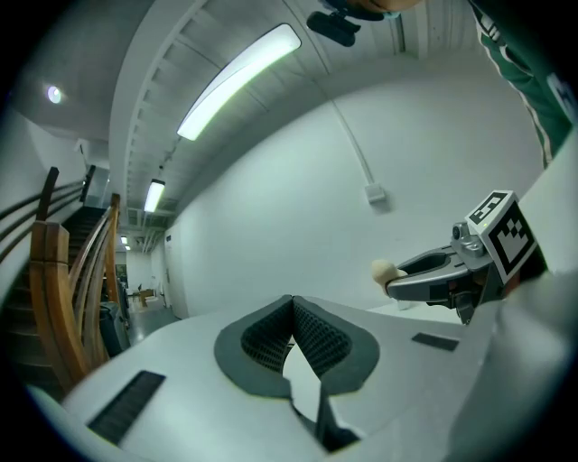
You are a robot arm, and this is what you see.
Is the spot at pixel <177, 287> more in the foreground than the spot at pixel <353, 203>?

no

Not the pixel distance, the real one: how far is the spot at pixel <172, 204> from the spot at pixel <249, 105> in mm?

approx. 2710 mm

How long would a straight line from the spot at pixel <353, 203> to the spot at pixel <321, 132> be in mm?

approx. 581 mm

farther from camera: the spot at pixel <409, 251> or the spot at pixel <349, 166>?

the spot at pixel <349, 166>

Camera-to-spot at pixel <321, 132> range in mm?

approx. 846 mm

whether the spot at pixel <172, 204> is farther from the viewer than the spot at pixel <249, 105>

yes

